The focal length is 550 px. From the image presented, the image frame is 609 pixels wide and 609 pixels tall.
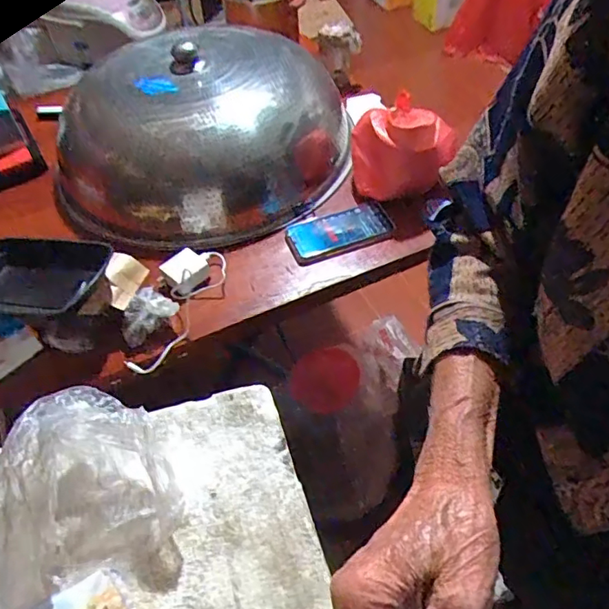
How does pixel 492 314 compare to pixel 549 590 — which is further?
pixel 549 590

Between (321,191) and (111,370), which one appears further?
(321,191)

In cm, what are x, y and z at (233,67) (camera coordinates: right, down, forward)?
(-11.8, -39.3, 91.2)

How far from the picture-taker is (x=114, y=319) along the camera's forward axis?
762 millimetres

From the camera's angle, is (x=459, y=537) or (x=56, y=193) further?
(x=56, y=193)

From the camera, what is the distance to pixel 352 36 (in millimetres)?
1176

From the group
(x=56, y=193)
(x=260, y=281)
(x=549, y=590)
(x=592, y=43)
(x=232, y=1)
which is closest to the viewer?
(x=592, y=43)

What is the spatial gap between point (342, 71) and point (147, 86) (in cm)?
45.3

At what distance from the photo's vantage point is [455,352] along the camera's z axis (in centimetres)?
32.9

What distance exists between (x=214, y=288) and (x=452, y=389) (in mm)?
556

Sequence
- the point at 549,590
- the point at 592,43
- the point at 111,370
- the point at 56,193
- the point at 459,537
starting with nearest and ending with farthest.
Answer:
the point at 592,43 < the point at 459,537 < the point at 549,590 < the point at 111,370 < the point at 56,193

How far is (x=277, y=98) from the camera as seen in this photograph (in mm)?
945

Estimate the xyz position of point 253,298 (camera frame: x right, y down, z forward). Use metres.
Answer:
(-0.076, -0.009, 0.819)

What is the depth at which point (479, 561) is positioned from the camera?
0.807 feet

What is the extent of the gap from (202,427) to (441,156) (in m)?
0.647

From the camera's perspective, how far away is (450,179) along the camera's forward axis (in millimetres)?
371

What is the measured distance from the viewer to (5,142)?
1.082 m

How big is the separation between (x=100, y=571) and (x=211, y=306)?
46.8 cm

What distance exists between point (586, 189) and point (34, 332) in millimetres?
727

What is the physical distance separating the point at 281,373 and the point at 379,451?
24.3 cm

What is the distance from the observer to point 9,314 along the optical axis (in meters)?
0.740

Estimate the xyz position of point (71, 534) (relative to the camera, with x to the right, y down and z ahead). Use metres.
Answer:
(-0.175, 0.172, 0.412)

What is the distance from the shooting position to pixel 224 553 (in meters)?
0.398
